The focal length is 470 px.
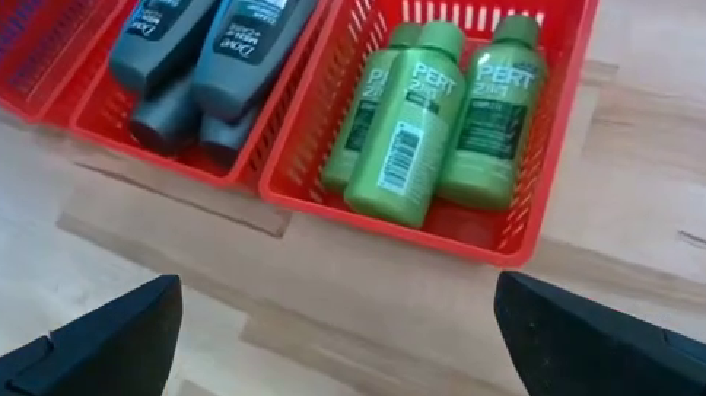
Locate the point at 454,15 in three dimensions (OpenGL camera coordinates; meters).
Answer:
(0.055, 0.101, -0.275)

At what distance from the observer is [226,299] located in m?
0.25

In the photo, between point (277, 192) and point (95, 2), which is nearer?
point (277, 192)

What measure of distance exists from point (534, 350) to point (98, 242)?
270mm

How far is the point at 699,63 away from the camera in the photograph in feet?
0.83

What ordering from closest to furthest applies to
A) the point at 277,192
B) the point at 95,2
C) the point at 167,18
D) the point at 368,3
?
the point at 277,192 → the point at 167,18 → the point at 368,3 → the point at 95,2

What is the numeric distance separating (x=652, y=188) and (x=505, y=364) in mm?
108

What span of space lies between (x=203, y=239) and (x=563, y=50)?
208 millimetres

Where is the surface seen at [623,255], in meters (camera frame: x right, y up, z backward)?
(0.122, -0.026, -0.227)

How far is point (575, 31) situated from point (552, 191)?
74mm

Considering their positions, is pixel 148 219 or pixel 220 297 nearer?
pixel 220 297

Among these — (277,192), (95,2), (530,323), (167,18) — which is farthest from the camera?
(95,2)

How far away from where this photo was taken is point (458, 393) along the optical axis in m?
0.22

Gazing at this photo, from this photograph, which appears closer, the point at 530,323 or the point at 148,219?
the point at 530,323

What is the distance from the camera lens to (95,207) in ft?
0.96

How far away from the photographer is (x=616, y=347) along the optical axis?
2.99 inches

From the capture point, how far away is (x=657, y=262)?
223 mm

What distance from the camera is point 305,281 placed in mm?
249

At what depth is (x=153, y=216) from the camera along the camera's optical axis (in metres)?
0.28

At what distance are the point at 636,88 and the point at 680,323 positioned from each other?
117 mm

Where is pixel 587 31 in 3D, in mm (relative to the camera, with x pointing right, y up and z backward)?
(96, 69, -210)

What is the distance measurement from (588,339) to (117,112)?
10.40 inches

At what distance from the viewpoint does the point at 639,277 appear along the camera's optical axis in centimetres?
22.2
